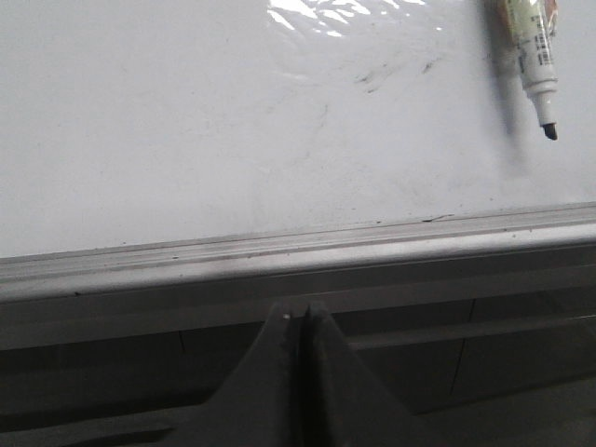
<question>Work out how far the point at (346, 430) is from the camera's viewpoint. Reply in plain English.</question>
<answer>I'd estimate 2.6 in.</answer>
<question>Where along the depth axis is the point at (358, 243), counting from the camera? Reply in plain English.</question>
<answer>7.9 in, roughly.</answer>
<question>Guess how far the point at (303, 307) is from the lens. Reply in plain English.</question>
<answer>It's 7.8 in away.</answer>
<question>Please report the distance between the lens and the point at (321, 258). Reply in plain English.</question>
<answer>The camera is 7.6 in from the point at (321, 258).</answer>
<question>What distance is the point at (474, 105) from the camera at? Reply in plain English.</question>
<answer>I'd estimate 8.7 in.</answer>
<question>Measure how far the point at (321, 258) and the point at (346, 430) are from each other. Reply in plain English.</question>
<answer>Approximately 5.1 in.</answer>
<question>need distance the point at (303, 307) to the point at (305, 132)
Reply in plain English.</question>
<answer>3.1 in</answer>
